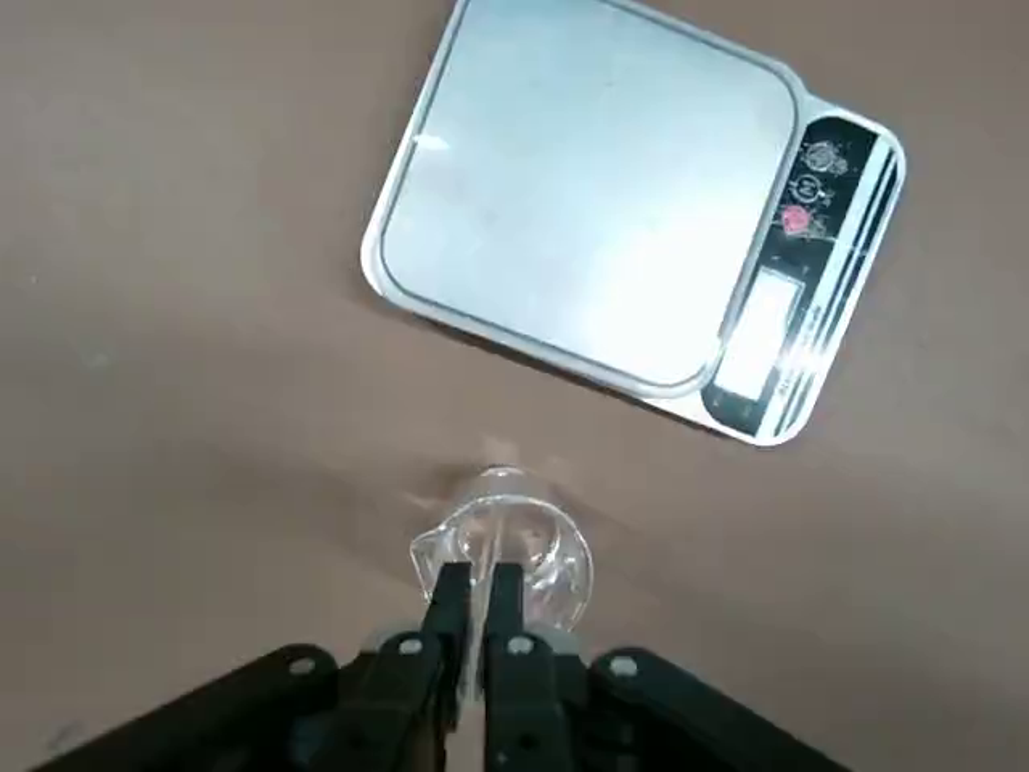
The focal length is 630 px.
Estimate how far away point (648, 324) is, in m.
0.250
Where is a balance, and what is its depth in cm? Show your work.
Pixel: (619, 203)
Opposite edges: (411, 113), (860, 290)
Size in pixels = sqrt((860 - 411)**2 + (290 - 113)**2) = 483 px
True size ~ 20.1 cm
Distance from the camera = focal length * true size / size in pixels = 630 * 20.1 / 483 = 26.2 cm
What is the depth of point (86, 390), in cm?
27.8
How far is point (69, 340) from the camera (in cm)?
27.6
